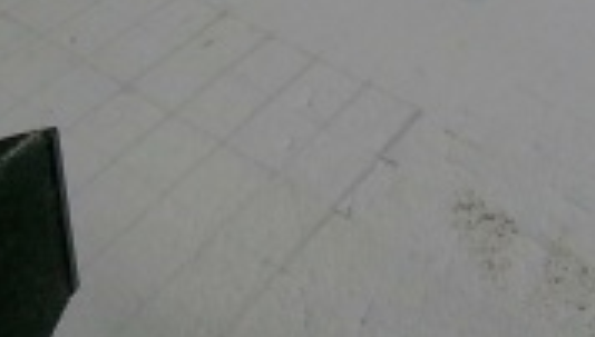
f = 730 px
The z-distance from the camera to pixel x=122, y=261 is 185 mm.
Of pixel x=449, y=15 and pixel x=379, y=138, the lower depth value goes to pixel x=379, y=138.
Along the camera's viewing axis, pixel x=178, y=71 is 232 mm out.
